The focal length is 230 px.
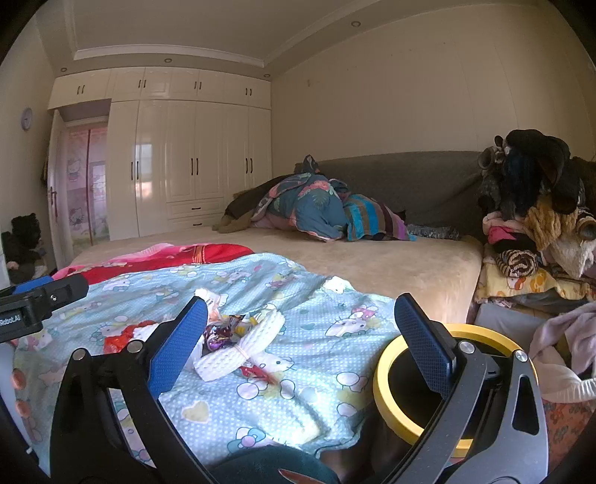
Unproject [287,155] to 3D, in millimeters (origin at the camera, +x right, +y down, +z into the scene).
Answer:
(-144, -1129, 3053)

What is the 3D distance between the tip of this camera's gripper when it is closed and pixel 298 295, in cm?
41.5

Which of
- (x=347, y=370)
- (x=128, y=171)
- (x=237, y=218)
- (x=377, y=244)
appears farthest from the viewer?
(x=128, y=171)

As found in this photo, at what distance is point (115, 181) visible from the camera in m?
2.00

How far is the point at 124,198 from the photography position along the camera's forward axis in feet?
6.93

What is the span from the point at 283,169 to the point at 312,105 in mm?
1013

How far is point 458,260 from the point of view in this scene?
771mm

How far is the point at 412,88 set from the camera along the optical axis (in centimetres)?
154.7

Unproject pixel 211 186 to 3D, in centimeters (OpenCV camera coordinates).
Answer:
(-114.2, -66.4, 282.8)

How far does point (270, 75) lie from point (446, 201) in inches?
121.19

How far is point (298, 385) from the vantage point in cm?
24.9

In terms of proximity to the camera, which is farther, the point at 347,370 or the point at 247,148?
the point at 247,148

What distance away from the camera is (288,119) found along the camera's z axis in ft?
9.63

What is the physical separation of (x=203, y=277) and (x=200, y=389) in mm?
459

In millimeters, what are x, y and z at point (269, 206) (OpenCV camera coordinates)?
(-212, -228, 1688)

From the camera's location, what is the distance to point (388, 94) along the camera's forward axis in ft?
5.73

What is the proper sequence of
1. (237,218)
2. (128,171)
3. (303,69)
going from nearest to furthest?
(237,218) → (128,171) → (303,69)

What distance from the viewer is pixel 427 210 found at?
145.1 centimetres

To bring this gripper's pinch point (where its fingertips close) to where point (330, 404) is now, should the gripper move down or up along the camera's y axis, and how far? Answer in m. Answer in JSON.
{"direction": "down", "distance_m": 0.177}

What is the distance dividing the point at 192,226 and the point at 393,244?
2472 millimetres

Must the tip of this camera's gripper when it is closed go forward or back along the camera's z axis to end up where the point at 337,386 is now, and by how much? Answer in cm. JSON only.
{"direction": "forward", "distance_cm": 12.9}

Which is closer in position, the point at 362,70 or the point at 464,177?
the point at 464,177

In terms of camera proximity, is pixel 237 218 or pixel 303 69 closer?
pixel 237 218

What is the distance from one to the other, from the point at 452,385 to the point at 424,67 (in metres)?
2.31

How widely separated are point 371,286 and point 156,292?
23.40 inches

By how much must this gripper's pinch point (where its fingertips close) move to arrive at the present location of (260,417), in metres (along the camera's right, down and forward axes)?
(-0.046, 0.182, 0.082)

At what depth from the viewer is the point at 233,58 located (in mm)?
2335
